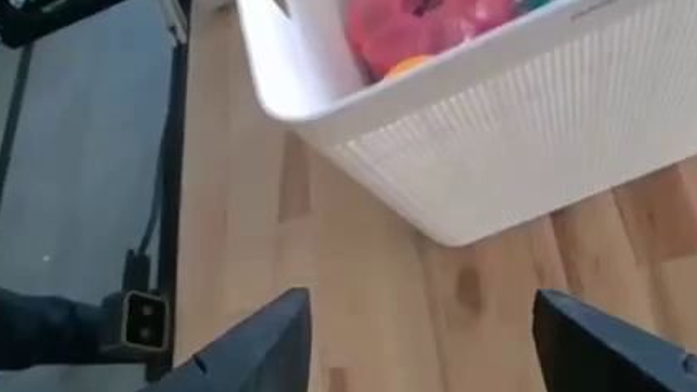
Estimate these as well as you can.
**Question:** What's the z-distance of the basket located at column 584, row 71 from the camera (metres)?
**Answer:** 0.212

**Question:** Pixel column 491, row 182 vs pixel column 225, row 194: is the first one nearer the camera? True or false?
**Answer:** True

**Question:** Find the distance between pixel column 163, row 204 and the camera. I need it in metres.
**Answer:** 0.512

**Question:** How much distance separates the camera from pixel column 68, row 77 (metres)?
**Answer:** 2.275

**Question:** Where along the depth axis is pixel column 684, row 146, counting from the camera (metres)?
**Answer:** 0.313

